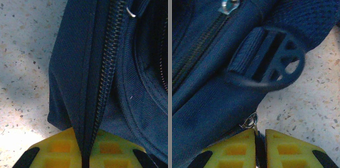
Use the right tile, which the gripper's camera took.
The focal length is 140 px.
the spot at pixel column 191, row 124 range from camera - 2.6 inches
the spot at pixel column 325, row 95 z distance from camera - 4.6 inches
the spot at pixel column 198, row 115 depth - 2.6 inches
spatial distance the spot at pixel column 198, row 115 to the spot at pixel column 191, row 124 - 0.2 inches
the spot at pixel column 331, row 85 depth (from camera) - 4.6 inches
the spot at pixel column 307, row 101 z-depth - 4.7 inches
